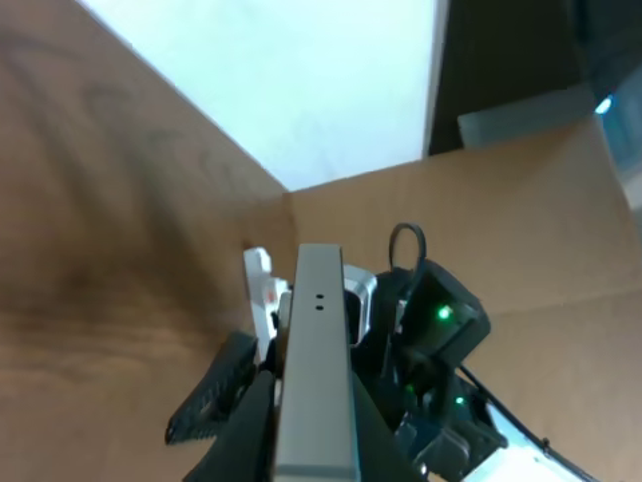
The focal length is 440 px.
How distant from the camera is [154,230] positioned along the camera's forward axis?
46.8cm

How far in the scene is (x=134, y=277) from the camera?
413mm

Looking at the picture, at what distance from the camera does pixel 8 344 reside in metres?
0.265

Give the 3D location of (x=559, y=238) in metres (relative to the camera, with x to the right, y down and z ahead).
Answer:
(0.540, -0.004, 0.998)

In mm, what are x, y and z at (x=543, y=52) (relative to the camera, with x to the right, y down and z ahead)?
(475, -401, 937)

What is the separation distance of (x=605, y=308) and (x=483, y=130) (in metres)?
0.491

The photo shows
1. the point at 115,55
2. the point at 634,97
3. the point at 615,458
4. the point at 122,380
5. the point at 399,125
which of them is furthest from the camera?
the point at 634,97

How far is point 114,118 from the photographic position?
43.7 centimetres

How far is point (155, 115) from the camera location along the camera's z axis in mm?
527

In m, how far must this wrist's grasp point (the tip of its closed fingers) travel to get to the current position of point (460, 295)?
0.246

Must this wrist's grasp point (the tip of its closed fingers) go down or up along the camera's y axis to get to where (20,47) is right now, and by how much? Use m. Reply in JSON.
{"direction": "up", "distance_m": 0.185}

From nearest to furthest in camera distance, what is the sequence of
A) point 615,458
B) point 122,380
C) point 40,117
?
point 40,117 < point 122,380 < point 615,458

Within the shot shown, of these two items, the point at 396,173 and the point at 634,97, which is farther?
the point at 634,97

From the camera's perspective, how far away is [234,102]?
632 millimetres

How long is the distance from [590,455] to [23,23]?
1.180 metres

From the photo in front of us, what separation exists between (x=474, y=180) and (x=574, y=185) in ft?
0.711

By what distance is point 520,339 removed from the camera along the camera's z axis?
3.257 ft

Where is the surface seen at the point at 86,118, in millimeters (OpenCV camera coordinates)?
(-216, -112, 390)

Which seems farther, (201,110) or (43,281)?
(201,110)

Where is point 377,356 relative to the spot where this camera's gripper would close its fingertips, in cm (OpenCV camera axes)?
(4.4, 4.8, 21.5)

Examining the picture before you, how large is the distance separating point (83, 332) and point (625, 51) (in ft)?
10.449

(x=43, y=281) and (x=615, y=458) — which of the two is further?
(x=615, y=458)

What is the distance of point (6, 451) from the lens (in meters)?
0.249

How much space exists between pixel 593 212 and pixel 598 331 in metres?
0.263

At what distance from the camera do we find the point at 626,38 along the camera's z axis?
2476 mm

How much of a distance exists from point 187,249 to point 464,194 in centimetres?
74.5

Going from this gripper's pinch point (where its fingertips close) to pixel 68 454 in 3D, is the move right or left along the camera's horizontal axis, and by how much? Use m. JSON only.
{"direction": "left", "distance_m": 0.171}
